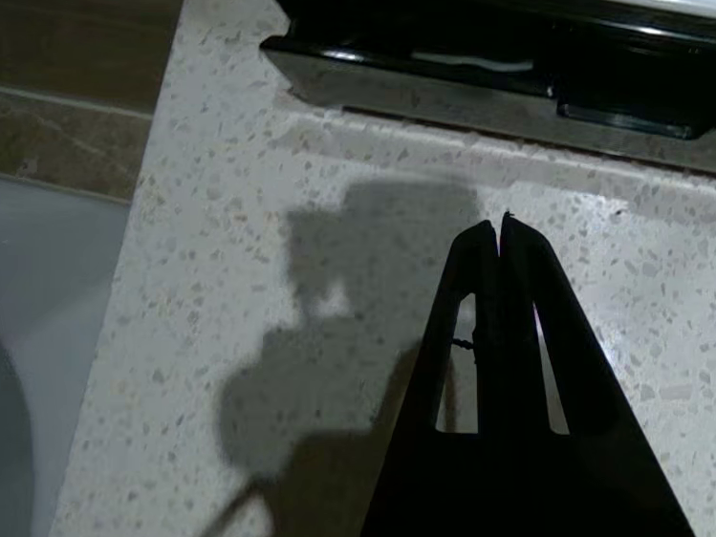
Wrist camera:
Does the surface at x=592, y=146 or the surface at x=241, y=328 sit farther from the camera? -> I think the surface at x=241, y=328.
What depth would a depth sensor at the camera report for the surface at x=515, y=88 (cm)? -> Looks like 17.3 centimeters.
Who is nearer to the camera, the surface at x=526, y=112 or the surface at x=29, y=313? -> I'd say the surface at x=526, y=112.
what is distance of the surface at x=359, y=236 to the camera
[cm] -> Its depth is about 22.9 centimeters.
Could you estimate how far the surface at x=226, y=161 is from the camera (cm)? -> Its depth is about 24.1 centimeters.
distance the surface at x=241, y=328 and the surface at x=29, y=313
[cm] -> Approximately 37.5 centimeters.
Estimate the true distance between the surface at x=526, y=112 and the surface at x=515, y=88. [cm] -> Around 1.4 centimeters.
